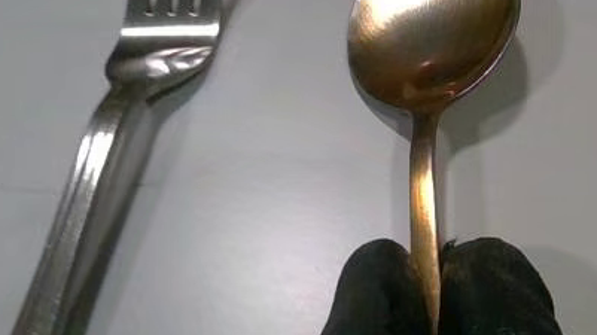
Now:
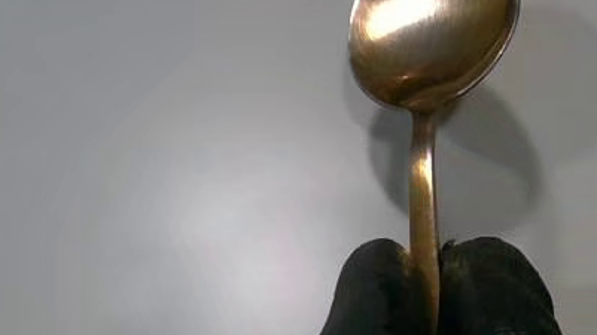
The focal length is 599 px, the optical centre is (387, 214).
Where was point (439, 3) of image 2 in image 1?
moved
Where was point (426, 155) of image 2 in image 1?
moved
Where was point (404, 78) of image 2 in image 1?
moved
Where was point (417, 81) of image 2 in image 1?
moved
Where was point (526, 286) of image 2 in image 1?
on the gripper
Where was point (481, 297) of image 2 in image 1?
on the gripper
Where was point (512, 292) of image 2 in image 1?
on the gripper
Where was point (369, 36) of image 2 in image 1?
moved
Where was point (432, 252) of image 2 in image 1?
on the gripper
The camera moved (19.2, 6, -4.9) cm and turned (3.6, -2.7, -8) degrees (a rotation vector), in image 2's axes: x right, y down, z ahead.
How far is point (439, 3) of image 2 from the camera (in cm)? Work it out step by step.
Same point in image 1: it moved, so can't triangulate
Depth by eye ≈ 11.8 cm
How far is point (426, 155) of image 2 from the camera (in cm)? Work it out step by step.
Same point in image 1: it moved, so can't triangulate
Depth by eye ≈ 11.6 cm
